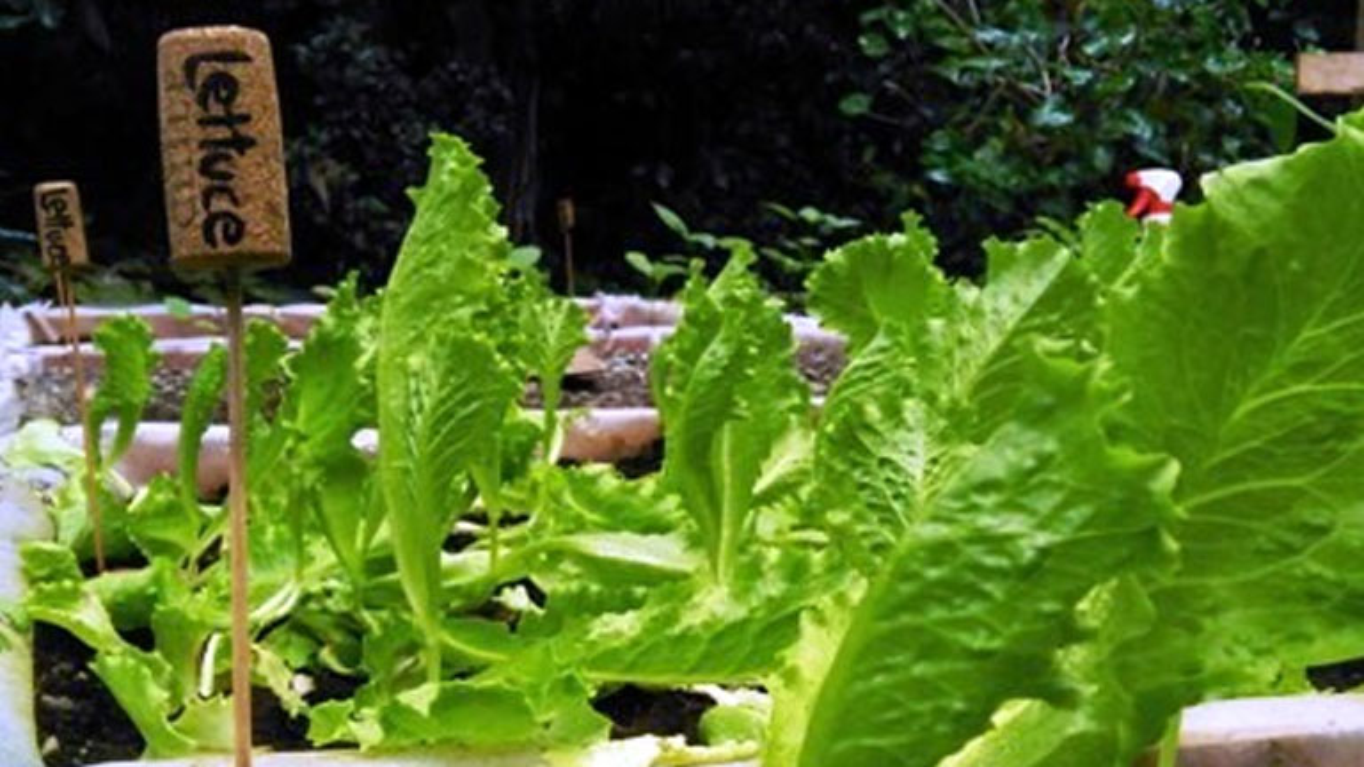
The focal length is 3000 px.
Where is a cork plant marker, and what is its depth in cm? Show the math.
Location: (63, 267)
Opposite edges: (52, 181), (102, 569)
Apparent size = sqrt((102 - 52)^2 + (569 - 181)^2) = 391 px
True size: about 4.5 cm
Depth = focal length * true size / apparent size = 3000 * 4.5 / 391 = 34.5 cm
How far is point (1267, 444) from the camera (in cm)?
22.2
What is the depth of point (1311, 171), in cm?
21.5
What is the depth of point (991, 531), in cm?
21.2
